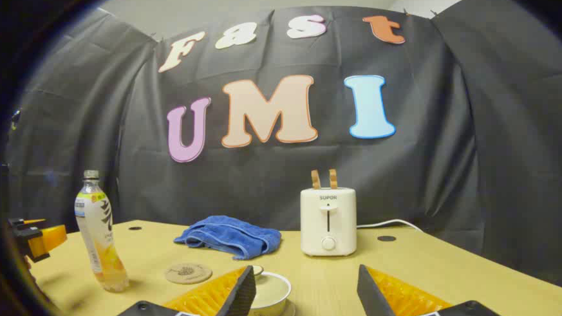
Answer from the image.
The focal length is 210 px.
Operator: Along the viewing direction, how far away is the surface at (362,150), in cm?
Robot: 74.1
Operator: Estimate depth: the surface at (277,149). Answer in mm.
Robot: 812
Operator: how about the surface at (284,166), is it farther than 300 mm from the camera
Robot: yes
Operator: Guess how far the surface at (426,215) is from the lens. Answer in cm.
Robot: 62.4
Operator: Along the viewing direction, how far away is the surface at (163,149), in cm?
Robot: 95.3
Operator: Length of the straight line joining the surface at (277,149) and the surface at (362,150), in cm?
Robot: 33.0
